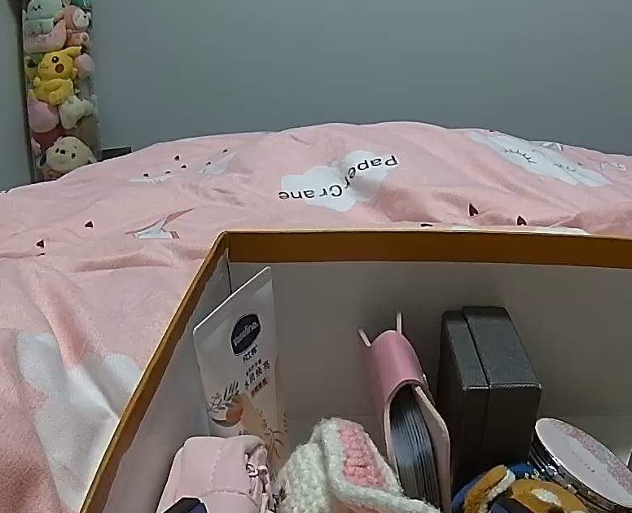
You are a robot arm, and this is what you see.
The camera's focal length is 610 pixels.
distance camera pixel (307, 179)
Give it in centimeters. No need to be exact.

85 centimeters or so.

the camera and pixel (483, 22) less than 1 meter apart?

no

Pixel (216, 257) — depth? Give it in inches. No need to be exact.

Roughly 11 inches from the viewpoint.

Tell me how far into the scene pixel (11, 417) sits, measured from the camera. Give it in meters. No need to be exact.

That's 0.22 meters.

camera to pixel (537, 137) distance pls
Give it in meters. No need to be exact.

I'd say 2.09 meters.

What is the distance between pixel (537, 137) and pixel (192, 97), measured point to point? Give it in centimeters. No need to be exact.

Estimated: 126 centimeters.

